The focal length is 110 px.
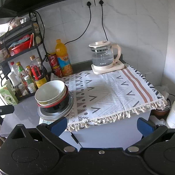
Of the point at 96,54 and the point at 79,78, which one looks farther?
the point at 79,78

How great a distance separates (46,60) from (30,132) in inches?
30.36

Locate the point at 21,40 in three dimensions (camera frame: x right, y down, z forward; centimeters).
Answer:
(-46.8, -32.4, 60.2)

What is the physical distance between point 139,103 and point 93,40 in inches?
22.62

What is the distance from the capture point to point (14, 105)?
2.268 feet

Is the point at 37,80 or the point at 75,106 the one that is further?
the point at 37,80

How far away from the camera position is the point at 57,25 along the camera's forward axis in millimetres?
675

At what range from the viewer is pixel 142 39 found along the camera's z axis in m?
0.808

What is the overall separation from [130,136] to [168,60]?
897 mm

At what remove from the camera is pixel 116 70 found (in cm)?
73.4

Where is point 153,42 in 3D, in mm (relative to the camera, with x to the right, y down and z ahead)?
(610, -441, 830)

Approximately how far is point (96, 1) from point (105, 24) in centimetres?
20.3

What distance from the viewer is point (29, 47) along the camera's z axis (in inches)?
22.37

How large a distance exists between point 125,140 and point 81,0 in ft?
3.497

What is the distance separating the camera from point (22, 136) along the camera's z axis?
7.4 cm

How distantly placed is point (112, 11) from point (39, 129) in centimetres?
86.4

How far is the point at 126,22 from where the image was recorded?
2.352 feet

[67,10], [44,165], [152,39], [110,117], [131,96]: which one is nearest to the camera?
[44,165]

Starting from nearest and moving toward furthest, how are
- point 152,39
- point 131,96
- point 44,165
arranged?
point 44,165 → point 131,96 → point 152,39

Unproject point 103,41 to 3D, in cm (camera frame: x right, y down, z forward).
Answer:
(10.2, -31.2, 68.3)

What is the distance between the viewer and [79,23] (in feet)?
2.269

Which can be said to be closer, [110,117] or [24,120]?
[110,117]

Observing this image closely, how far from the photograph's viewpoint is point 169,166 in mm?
31
